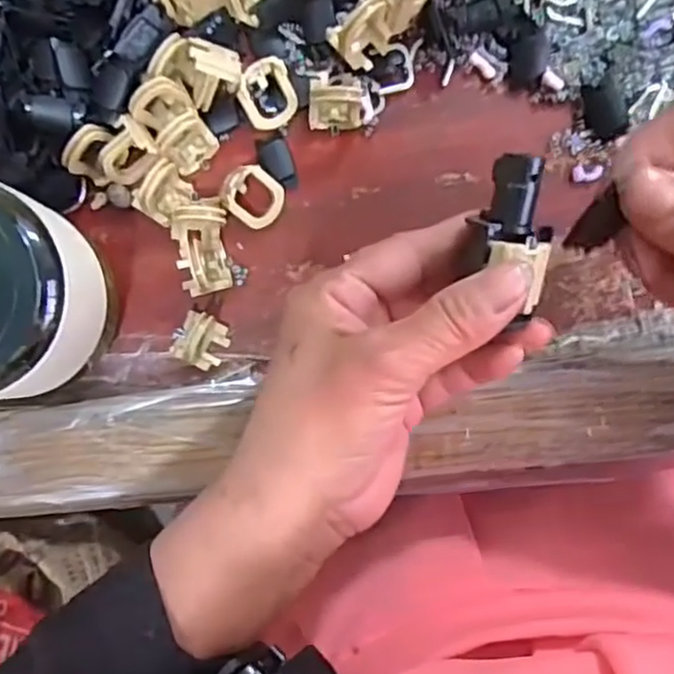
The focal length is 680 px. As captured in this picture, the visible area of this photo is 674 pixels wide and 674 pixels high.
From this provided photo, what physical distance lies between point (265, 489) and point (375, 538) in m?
0.14

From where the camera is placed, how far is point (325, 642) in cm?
27.2

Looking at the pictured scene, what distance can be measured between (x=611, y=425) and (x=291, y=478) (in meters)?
0.15

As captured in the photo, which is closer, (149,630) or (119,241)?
(149,630)

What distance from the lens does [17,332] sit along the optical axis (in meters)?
0.21

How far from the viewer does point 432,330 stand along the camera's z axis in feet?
0.68

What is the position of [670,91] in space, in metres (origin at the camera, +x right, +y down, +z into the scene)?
(0.128, -0.094, 0.292)

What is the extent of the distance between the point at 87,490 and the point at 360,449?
0.452 feet

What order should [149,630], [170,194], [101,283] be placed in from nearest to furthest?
[149,630] < [101,283] < [170,194]

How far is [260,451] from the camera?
0.21 meters

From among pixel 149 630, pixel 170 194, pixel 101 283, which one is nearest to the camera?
pixel 149 630

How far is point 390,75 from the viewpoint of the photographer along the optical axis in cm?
30.0

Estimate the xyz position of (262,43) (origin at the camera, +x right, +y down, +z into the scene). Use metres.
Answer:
(-0.033, -0.120, 0.298)

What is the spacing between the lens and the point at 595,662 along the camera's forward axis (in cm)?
15.4

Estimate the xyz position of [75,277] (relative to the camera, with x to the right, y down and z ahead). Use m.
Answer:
(-0.093, -0.020, 0.237)

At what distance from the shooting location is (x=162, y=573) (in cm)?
20.3

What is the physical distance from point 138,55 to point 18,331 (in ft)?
0.41

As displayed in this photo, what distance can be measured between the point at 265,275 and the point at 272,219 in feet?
0.08

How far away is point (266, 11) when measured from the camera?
29.6cm

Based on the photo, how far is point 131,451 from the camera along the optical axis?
0.28 metres

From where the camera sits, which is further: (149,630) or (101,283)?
(101,283)

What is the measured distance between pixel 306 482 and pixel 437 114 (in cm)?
17.9

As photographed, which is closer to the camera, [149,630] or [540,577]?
[149,630]
